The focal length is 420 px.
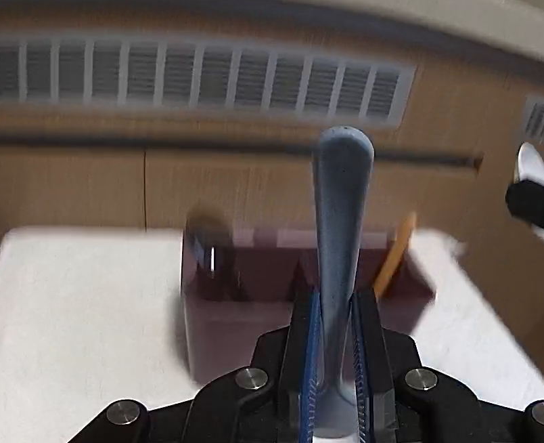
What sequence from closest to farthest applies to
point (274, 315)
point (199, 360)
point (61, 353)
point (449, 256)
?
point (274, 315), point (199, 360), point (61, 353), point (449, 256)

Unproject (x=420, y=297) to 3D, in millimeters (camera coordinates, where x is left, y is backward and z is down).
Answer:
(-118, -317, 63)

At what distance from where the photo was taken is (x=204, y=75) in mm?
398

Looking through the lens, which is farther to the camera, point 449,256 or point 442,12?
point 449,256

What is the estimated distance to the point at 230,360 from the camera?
0.30m

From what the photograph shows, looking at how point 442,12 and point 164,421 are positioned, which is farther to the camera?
point 442,12

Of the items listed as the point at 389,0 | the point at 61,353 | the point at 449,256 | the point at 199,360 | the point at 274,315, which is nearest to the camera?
the point at 274,315

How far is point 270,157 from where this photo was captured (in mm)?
471

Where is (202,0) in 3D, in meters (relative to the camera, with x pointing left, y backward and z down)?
(0.072, -0.354, -0.207)

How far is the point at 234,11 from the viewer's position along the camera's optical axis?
367 millimetres

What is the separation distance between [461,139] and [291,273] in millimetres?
316

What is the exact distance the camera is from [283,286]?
0.36m

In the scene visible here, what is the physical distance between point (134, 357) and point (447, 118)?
17.49 inches

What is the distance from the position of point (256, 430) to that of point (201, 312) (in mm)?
202

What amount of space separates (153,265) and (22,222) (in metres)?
0.19

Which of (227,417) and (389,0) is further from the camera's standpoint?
(389,0)

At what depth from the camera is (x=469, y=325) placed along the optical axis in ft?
1.38

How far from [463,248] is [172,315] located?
470 mm

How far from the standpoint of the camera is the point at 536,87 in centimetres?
47.4

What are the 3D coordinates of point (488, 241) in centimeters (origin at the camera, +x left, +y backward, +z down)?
(-35.9, -62.9, 3.9)

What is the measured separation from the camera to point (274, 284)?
35.4 cm

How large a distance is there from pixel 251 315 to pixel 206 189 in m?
0.23

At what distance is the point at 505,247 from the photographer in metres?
0.65
